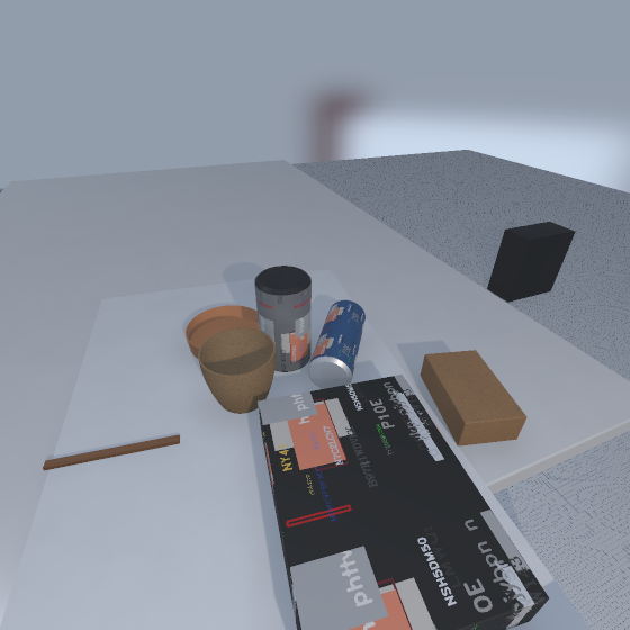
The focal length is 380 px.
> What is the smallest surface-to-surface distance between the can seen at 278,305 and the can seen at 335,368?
roughly 0.8 centimeters
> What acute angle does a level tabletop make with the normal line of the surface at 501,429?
roughly 0°
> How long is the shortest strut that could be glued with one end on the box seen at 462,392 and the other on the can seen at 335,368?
roughly 8.1 centimeters
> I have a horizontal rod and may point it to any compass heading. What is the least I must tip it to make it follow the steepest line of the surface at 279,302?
roughly 90°
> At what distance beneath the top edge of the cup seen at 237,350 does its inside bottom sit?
roughly 6.7 centimeters
